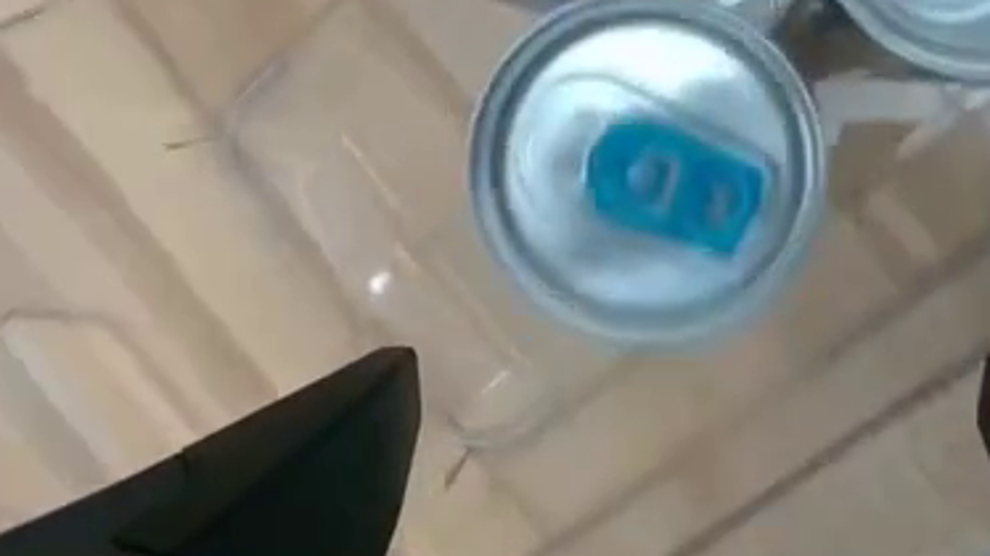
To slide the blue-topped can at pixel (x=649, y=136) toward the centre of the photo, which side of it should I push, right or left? right
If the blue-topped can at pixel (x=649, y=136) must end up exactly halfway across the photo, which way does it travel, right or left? left
